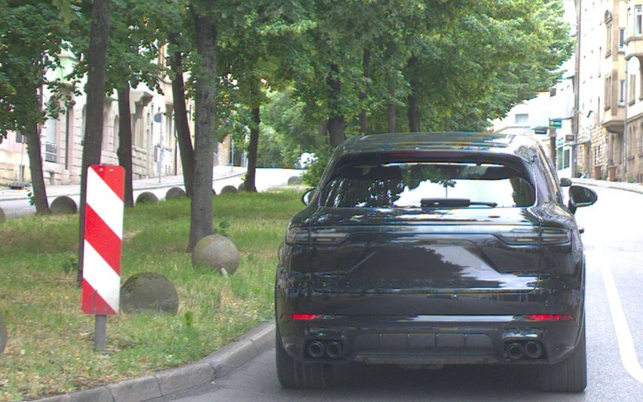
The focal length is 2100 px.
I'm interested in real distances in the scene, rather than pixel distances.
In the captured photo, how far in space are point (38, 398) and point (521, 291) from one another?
2.85 m

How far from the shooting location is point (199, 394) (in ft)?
44.7

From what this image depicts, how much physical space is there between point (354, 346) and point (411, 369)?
36 cm

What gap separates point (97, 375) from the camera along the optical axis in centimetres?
1302

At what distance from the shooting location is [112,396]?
41.2ft

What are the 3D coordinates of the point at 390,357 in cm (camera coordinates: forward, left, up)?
(1216, -40, -90)

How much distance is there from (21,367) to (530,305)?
3103mm

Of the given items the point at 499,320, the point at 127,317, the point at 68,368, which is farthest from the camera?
the point at 127,317

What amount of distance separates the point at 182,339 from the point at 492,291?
3161 millimetres

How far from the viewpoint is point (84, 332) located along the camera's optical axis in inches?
578

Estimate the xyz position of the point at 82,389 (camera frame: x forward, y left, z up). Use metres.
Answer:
(12.50, 1.41, -1.10)

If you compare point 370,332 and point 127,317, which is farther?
point 127,317

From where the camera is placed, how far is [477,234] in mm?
12158

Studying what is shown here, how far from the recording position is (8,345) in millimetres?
12799

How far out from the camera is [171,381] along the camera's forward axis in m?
13.4

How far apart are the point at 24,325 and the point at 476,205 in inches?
164

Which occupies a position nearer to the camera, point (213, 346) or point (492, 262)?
point (492, 262)

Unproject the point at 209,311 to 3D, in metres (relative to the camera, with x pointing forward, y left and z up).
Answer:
(17.03, 0.91, -0.89)

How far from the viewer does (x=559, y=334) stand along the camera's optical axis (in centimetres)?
1222

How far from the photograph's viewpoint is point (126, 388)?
1281 centimetres

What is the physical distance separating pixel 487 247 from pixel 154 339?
11.3ft

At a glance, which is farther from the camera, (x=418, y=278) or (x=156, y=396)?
(x=156, y=396)

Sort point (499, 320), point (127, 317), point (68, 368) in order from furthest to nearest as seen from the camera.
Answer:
1. point (127, 317)
2. point (68, 368)
3. point (499, 320)
